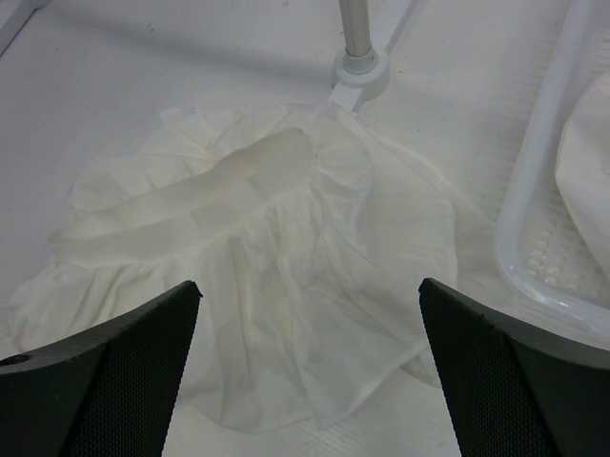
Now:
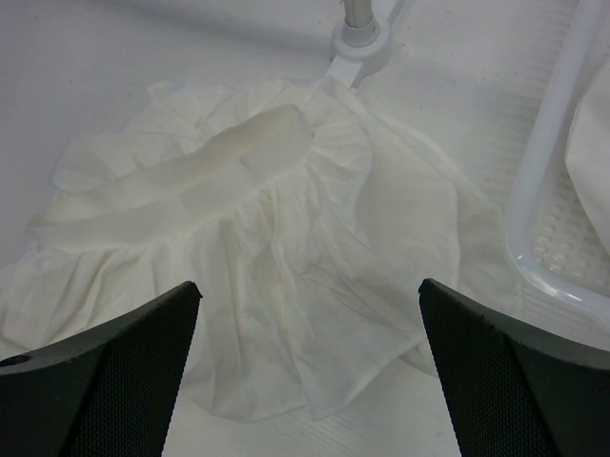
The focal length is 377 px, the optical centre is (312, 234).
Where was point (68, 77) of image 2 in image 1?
[85, 104]
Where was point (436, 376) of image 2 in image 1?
[437, 383]
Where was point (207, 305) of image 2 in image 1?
[216, 318]
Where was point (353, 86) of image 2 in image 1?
[353, 110]
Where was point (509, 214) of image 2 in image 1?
[500, 227]
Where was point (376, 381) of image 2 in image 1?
[379, 392]
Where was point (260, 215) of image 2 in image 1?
[267, 231]
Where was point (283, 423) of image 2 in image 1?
[289, 434]
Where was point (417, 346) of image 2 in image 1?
[418, 355]
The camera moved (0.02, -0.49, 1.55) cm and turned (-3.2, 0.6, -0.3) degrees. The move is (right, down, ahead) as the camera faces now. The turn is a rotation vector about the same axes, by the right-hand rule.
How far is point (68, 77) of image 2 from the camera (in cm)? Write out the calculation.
In image 1: (85, 104)
Lens distortion: small
With the camera's turn undone = (85, 104) rotated by (3.2, -0.6, 0.3) degrees = (75, 78)
Parallax in x = 75 - 68 = 7 px, too small to triangulate
Estimated depth ≈ 44.1 cm
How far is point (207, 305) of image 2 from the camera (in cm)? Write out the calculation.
In image 1: (216, 318)
Lens distortion: small
With the camera's turn undone = (216, 318) rotated by (3.2, -0.6, 0.3) degrees = (212, 296)
Parallax in y = 296 - 305 = -9 px, too small to triangulate
Estimated depth ≈ 29.0 cm
